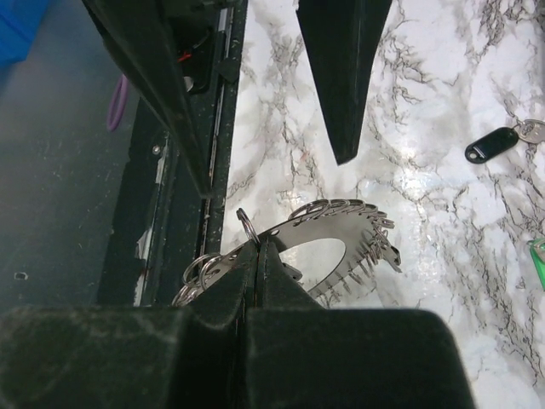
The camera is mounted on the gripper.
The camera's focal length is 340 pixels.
Distance from the point at (122, 125) to the point at (474, 27) in cm? Roughly is fine. Use a full sentence. -> In the real scene, the point at (474, 27) and the point at (122, 125) are separated by 46 centimeters, point to point.
Depth estimate for the point at (227, 348), please. Use cm. Roughly is fine. Use a full sentence. -> The point at (227, 348) appears at a camera distance of 5 centimeters.
From where this photo was taken, how far away is the point at (122, 125) in cm? Roughly is fine. Use a full sentence. -> As far as I can tell, the point at (122, 125) is 48 centimeters from the camera.
Distance of the point at (227, 348) relative to the point at (436, 60) in cm? Roughly is fine. Use a full sentence. -> The 3D distance between the point at (436, 60) and the point at (227, 348) comes to 41 centimeters.
please estimate depth for the point at (280, 304)
Use cm. Roughly is fine. Use a full sentence. -> As far as I can tell, the point at (280, 304) is 8 centimeters from the camera.
Find which of the point at (436, 60) and the point at (25, 294) lies farther from the camera. Use a full sentence. -> Checking the point at (436, 60) against the point at (25, 294), the farther from the camera turns out to be the point at (25, 294).
